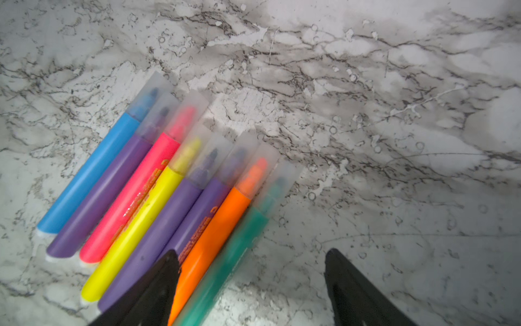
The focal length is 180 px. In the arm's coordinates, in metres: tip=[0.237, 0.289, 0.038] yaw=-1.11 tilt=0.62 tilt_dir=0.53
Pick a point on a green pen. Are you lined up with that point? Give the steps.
Green pen: at (225, 268)
Where the gripper would land, going straight down: (257, 244)
Error right in the image ≈ -0.020 m
Error up in the image ≈ -0.013 m
Image right, in the arm's axes = (cos(yaw), sin(yaw)) = (cos(-1.11), sin(-1.11)) = (0.445, -0.896)
Image up, in the arm's axes = (-sin(yaw), cos(yaw)) = (0.896, 0.445)
Move = error right * image right + error up * image up = -0.020 * (0.445, -0.896) + (-0.013) * (0.896, 0.445) = (-0.021, 0.012) m
New position = tip + move = (0.237, 0.289) + (-0.021, 0.012) = (0.216, 0.301) m
Length of the move = sqrt((-0.021)^2 + 0.012^2) = 0.024 m
Lined up (within 0.02 m)? 0.024 >= 0.02, so no
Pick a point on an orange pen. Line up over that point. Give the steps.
Orange pen: at (208, 239)
Where the gripper would land, going straight down: (257, 244)
Error right in the image ≈ -0.031 m
Error up in the image ≈ 0.004 m
Image right, in the arm's axes = (cos(yaw), sin(yaw)) = (cos(-1.11), sin(-1.11)) = (0.445, -0.896)
Image up, in the arm's axes = (-sin(yaw), cos(yaw)) = (0.896, 0.445)
Move = error right * image right + error up * image up = -0.031 * (0.445, -0.896) + 0.004 * (0.896, 0.445) = (-0.010, 0.030) m
New position = tip + move = (0.237, 0.289) + (-0.010, 0.030) = (0.227, 0.319) m
Length of the move = sqrt((-0.010)^2 + 0.030^2) = 0.032 m
Lined up before the move (within 0.02 m)? 0.032 >= 0.02, so no
